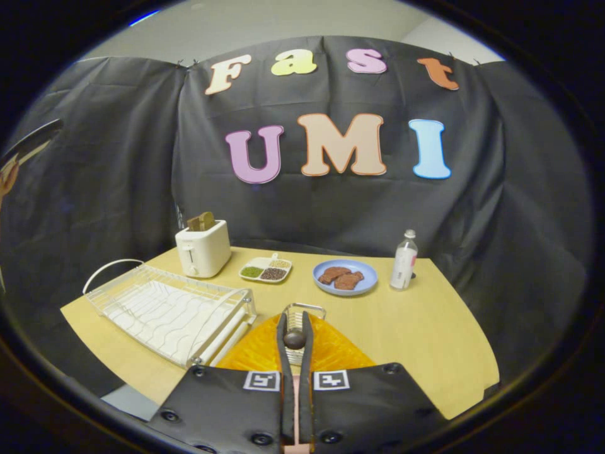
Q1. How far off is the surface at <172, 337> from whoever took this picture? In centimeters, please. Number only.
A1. 32.9

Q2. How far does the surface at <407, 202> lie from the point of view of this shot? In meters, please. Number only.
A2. 0.763

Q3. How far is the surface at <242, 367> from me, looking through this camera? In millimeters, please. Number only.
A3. 70

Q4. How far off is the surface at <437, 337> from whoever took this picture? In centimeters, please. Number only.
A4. 33.1

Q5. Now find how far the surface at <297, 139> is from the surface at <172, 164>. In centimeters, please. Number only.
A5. 71.2

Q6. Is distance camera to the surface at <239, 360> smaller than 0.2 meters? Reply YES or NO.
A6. YES

